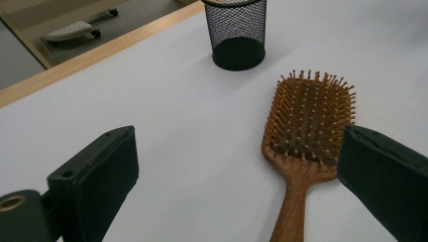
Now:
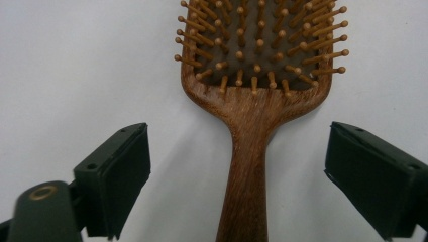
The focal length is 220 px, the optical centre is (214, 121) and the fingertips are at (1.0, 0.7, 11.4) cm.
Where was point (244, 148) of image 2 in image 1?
[294, 189]
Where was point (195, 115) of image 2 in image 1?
[263, 171]
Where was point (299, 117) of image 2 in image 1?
[328, 181]
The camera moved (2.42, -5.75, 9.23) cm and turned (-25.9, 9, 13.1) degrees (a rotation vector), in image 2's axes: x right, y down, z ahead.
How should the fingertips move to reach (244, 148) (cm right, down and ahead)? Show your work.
Same point in image 1: (294, 189)
Lens distortion: small
With the camera's turn undone = (294, 189) rotated by (25.9, -9, -13.1) degrees = (257, 72)
Parallax in y = 72 − 148 = -76 px
Pixels from centre = 72 − 121 = -49 px
Depth = (focal length × move down − pixels from centre × move ahead) ÷ parallax = (220 × (-5.75) − (-49) × 9.23) ÷ (-76) = (-1265 − (-452.27)) ÷ (-76) = -812.73 ÷ (-76) = 10.7 cm
Right of the camera = (x − centre x) × depth ÷ focal length = (244 − 214) × 10.7 ÷ 220 = 1.5 cm
Down from the camera = (y − centre y) × depth ÷ focal length = (148 − 121) × 10.7 ÷ 220 = 1.3 cm
Offset = (right, down, depth) − fingertips = (1.5, 1.3, 10.7) − (1.0, 0.7, 11.4) = (0.5, 0.6, -0.7) cm
Between the fingers? yes
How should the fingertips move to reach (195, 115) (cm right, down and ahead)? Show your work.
Same point in image 1: (263, 171)
Lens distortion: small
With the camera's turn undone = (263, 171) rotated by (25.9, -9, -13.1) degrees = (226, 62)
Parallax in y = 62 − 115 = -53 px
Pixels from centre = 62 − 121 = -59 px
Depth = (focal length × move down − pixels from centre × move ahead) ÷ parallax = (220 × (-5.75) − (-59) × 9.23) ÷ (-53) = (-1265 − (-544.57)) ÷ (-53) = -720.43 ÷ (-53) = 13.6 cm
Right of the camera = (x − centre x) × depth ÷ focal length = (195 − 214) × 13.6 ÷ 220 = -1.2 cm
Down from the camera = (y − centre y) × depth ÷ focal length = (115 − 121) × 13.6 ÷ 220 = -0.4 cm
Offset = (right, down, depth) − fingertips = (-1.2, -0.4, 13.6) − (1.0, 0.7, 11.4) = (-2.2, -1.1, 2.2) cm
Between the fingers? no
